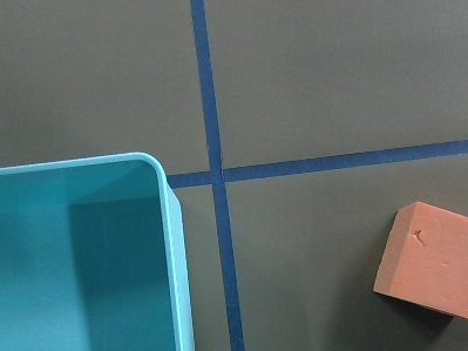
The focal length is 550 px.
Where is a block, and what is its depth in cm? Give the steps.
Location: (443, 257)
Endpoints: (429, 307), (457, 213)
Size in pixels = sqrt((457 - 429)^2 + (307 - 213)^2) = 98 px
Real size ≈ 6.0 cm
Distance from the camera = focal length * real size / size in pixels = 550 * 6.0 / 98 = 33.7 cm
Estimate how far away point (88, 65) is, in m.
0.395
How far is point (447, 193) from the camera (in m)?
0.394
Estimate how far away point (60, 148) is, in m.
0.394
